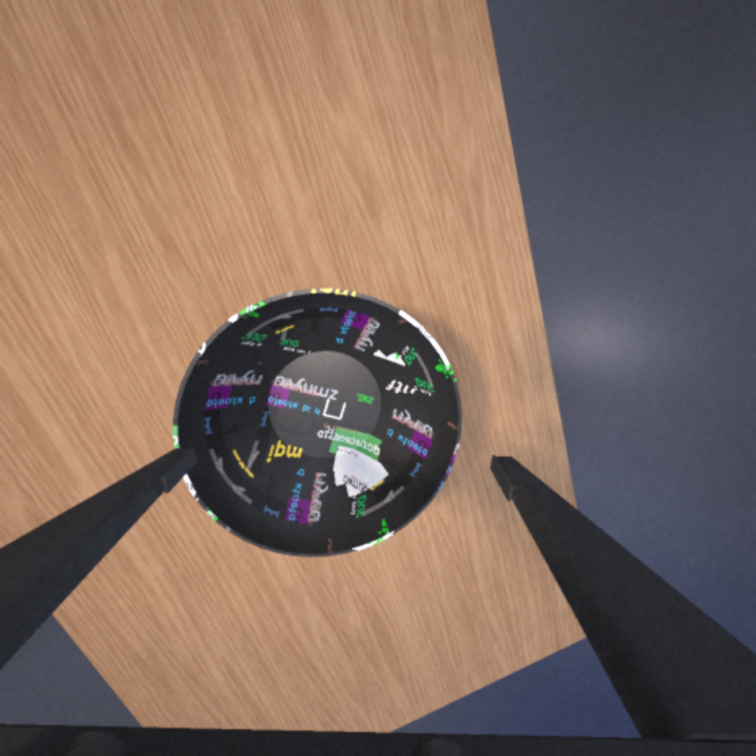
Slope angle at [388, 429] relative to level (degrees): 46
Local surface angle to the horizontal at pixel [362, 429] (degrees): 1
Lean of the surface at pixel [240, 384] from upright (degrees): 41
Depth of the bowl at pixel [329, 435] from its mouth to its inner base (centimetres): 4
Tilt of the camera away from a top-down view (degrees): 16
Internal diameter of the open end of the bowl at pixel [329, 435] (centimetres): 11
